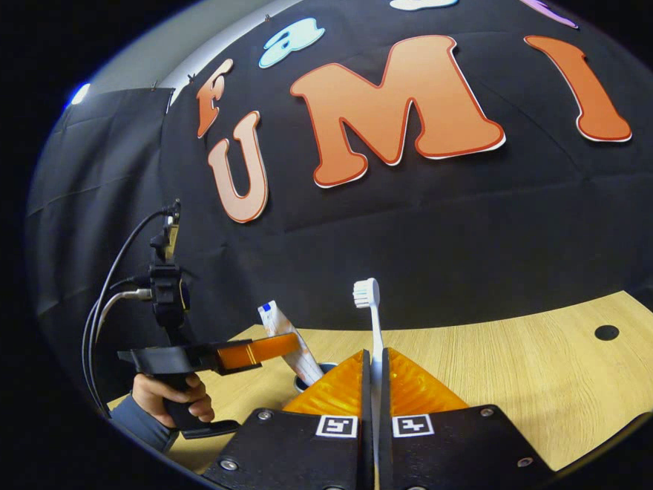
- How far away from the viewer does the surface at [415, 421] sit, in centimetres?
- It's 5.7 cm away.
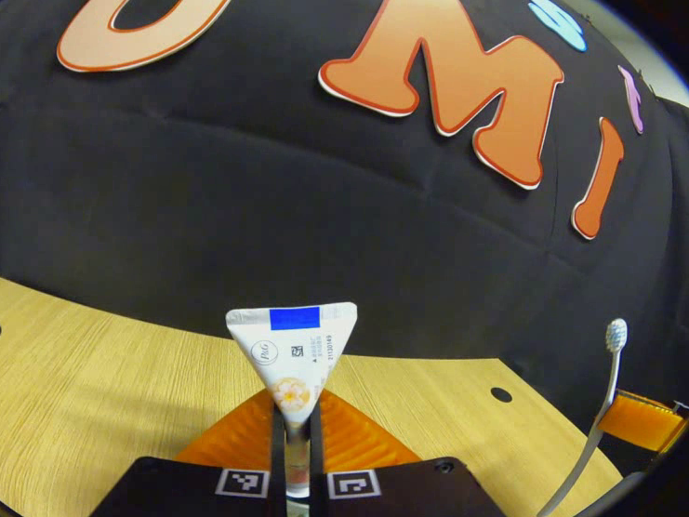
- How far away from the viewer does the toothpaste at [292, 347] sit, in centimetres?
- It's 11.9 cm away.
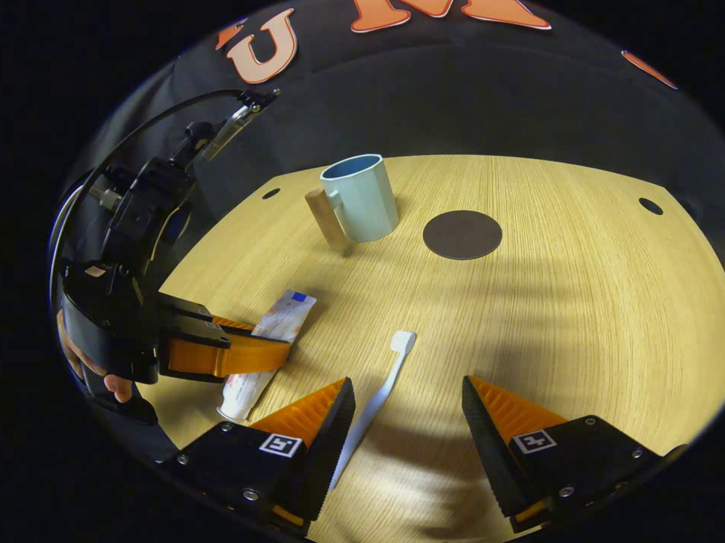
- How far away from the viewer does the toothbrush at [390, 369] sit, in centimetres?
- It's 17.4 cm away.
